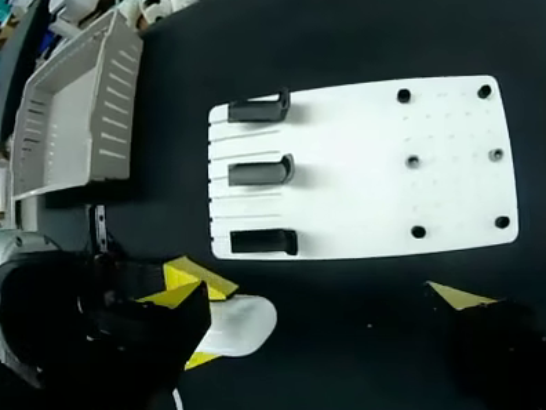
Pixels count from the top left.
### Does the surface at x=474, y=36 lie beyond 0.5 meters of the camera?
no

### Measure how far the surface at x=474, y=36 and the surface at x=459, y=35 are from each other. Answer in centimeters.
Close to 1.8 centimeters.

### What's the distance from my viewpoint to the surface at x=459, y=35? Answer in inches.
Looks like 8.4 inches.

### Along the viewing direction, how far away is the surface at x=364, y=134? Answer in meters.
0.244 meters.

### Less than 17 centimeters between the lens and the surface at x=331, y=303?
no

